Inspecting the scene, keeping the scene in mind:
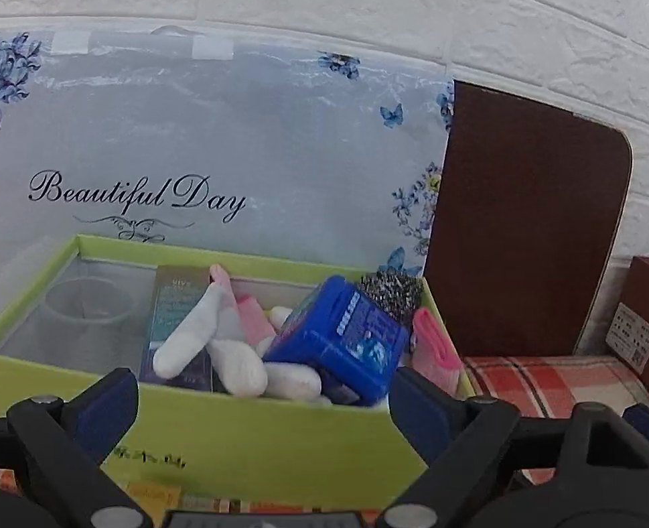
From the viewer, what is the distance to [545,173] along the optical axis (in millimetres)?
408

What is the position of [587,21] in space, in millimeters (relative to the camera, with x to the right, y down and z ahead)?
(254, -220, 379)

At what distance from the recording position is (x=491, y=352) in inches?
18.70

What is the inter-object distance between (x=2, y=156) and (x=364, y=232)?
0.30 meters

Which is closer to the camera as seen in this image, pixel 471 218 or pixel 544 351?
pixel 471 218

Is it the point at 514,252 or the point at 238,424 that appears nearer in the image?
the point at 238,424

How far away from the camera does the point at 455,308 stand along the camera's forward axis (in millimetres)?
447

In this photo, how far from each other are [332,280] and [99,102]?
21.6 centimetres

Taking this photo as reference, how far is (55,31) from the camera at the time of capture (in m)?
0.30

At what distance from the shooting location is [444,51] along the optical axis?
1.227ft

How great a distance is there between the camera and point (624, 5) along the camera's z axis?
376mm

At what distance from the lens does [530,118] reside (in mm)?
387

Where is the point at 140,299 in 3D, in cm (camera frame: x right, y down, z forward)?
(-14.6, 2.9, 37.8)

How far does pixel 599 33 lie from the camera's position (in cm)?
38.5

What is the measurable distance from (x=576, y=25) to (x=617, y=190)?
0.534ft

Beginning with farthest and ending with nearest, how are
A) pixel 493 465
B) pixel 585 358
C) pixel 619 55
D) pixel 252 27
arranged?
pixel 585 358 → pixel 619 55 → pixel 252 27 → pixel 493 465

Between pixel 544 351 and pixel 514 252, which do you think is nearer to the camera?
pixel 514 252

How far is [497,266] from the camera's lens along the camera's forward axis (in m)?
0.43

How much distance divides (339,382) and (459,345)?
25.2 centimetres

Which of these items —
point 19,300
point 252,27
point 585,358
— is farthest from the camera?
point 585,358

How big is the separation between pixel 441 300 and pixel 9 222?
379mm

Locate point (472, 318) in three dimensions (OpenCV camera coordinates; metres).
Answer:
(0.140, 0.051, 0.454)

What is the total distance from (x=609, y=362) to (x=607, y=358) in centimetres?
1.5
